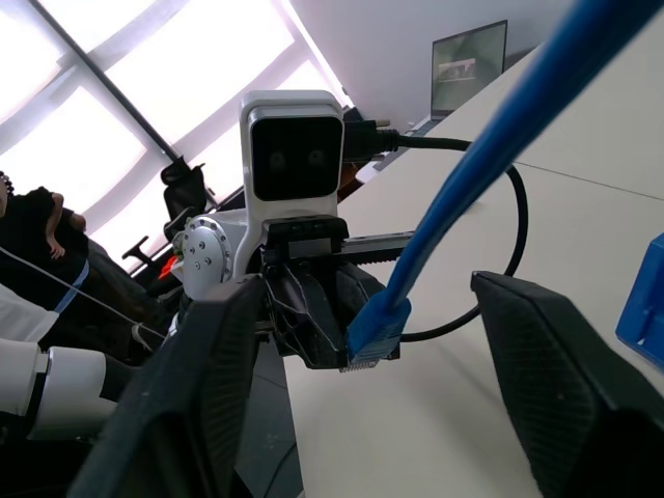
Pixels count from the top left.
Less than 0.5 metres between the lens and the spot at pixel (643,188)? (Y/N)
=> Y.
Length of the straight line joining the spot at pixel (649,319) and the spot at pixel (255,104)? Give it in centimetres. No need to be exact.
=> The straight-line distance between the spot at pixel (649,319) and the spot at pixel (255,104) is 23 centimetres.
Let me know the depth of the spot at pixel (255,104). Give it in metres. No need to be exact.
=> From where the picture was taken, the spot at pixel (255,104) is about 0.17 metres away.
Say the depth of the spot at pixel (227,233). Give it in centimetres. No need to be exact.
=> The z-distance from the camera to the spot at pixel (227,233) is 25 centimetres.
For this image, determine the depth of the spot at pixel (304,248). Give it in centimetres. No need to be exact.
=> Relative to the camera, the spot at pixel (304,248) sits at a depth of 18 centimetres.
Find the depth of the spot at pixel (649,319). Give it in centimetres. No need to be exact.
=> From the viewpoint of this photo, the spot at pixel (649,319) is 22 centimetres away.
